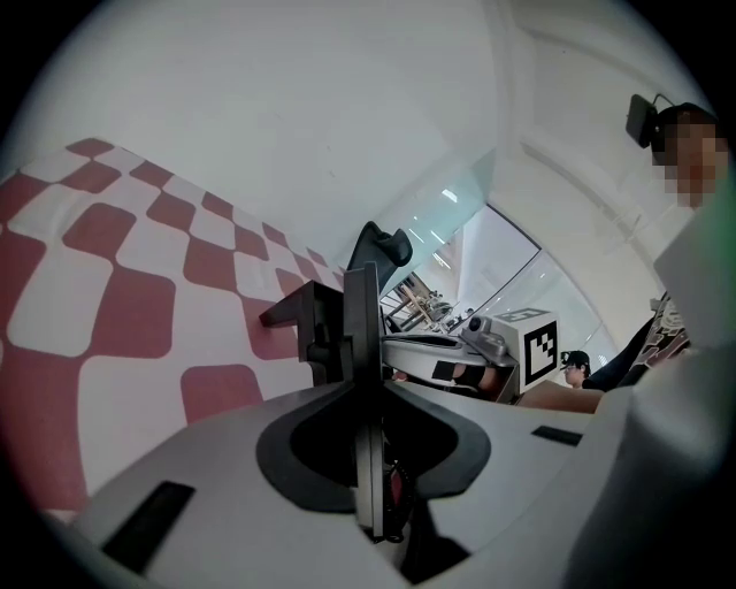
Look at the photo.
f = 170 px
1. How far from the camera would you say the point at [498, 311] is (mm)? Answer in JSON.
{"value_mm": 1645}
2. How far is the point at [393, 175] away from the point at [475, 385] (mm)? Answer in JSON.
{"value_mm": 1269}
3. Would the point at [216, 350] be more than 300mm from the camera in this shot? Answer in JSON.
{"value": false}
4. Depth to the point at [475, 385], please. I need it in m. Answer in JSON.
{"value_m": 0.141}
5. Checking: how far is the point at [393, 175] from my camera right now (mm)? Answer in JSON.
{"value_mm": 1040}
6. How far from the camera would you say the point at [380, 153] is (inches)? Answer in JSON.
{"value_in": 34.2}
